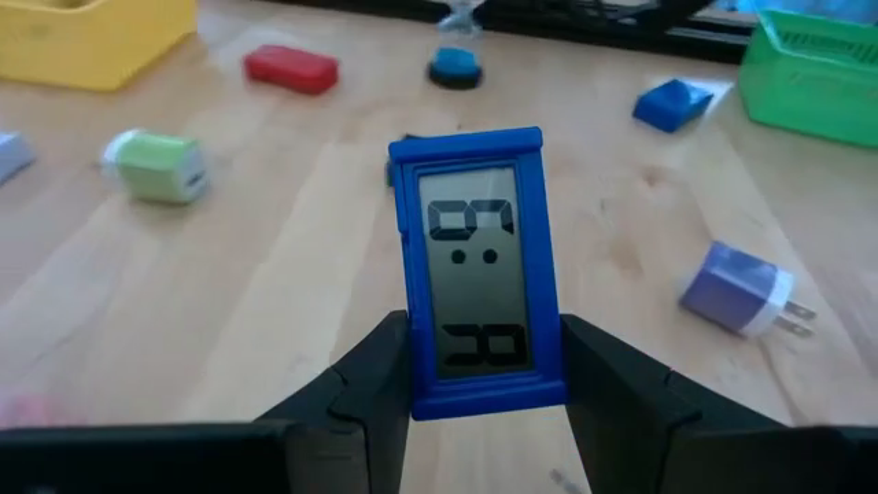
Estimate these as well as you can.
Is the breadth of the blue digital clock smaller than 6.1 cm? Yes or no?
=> yes
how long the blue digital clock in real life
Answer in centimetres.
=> 6.1 cm
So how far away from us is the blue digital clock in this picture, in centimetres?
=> 9.9 cm
